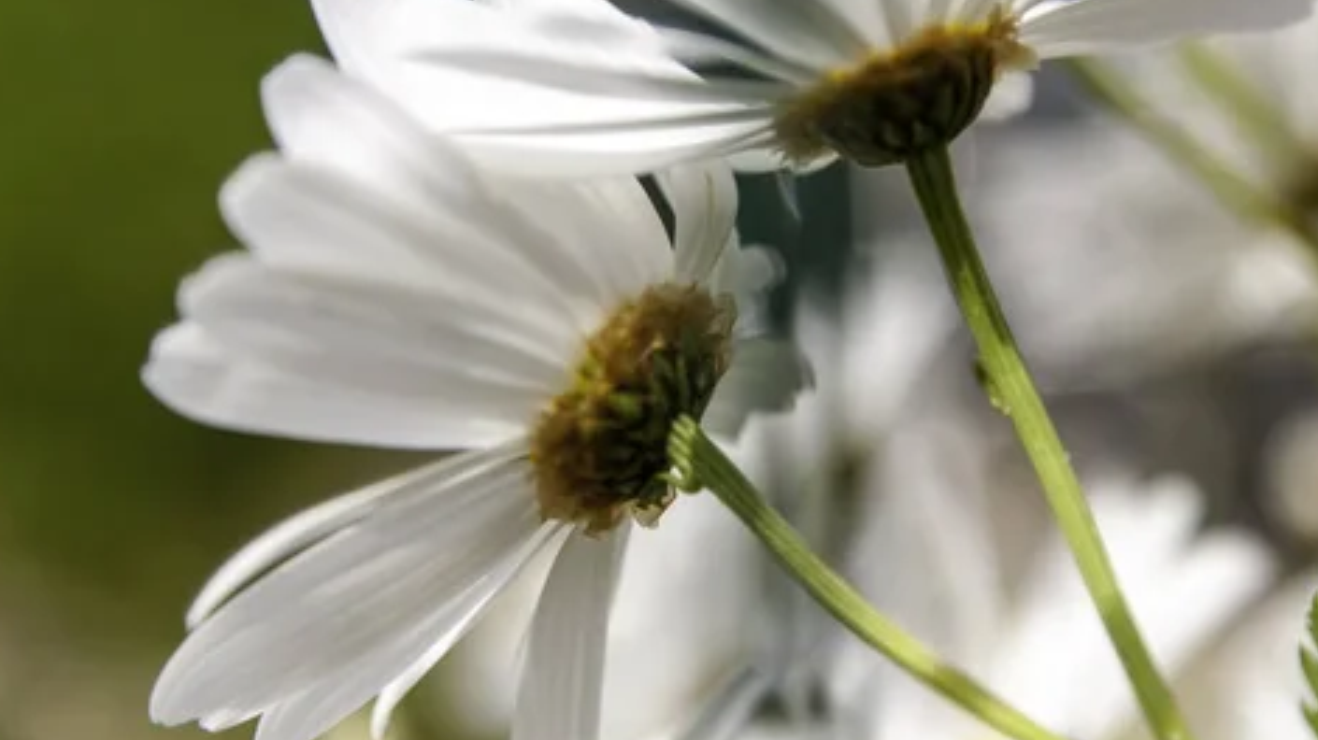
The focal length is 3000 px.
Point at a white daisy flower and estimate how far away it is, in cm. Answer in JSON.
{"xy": [441, 374], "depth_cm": 17.4}
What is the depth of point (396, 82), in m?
0.168
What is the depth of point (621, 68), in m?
0.170
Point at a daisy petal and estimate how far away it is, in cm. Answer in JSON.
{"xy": [357, 606], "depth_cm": 17.5}
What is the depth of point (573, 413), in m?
0.183
